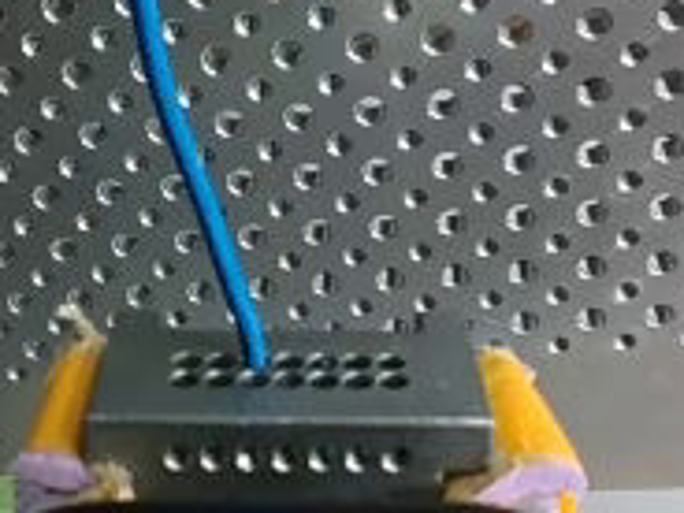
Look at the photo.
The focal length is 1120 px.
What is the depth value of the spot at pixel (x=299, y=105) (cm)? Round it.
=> 31cm.
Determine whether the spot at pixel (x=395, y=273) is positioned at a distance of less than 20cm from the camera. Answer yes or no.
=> No.
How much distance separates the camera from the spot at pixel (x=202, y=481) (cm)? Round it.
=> 12cm.
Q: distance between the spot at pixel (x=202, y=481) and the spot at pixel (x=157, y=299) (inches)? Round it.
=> 9in.
